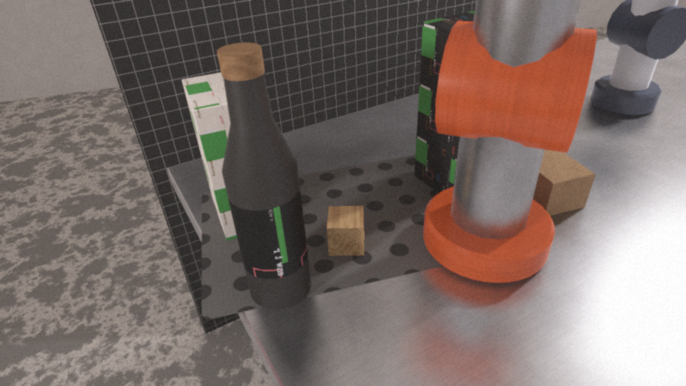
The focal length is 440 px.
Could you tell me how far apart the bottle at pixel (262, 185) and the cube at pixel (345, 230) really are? 13.8 centimetres
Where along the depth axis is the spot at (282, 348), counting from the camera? 37.7 centimetres
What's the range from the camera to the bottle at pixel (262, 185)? 33.4 centimetres
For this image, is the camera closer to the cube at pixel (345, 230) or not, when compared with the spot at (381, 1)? yes
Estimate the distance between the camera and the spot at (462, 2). 116.9 centimetres
